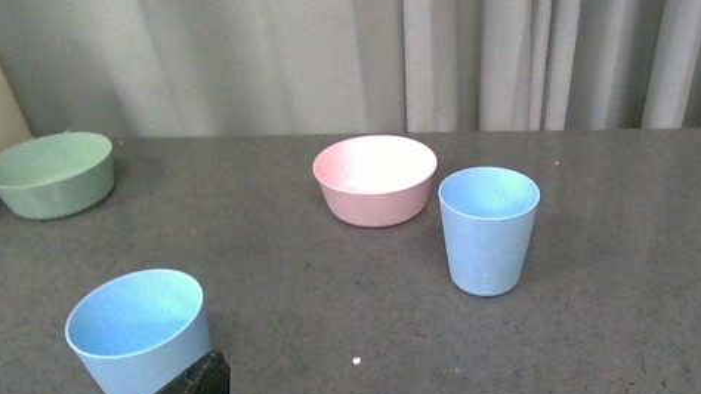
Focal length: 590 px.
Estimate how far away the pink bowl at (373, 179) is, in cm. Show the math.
Actual span ≈ 11.4 cm
Opposite edges: (318, 181), (431, 181)
Apparent span = 431 - 318 = 113 px
Depth = focal length × actual span / apparent span = 590 × 11.4 / 113 = 59.5 cm
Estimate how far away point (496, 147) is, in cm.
71.0
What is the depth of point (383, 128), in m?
0.755
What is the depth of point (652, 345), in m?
0.426
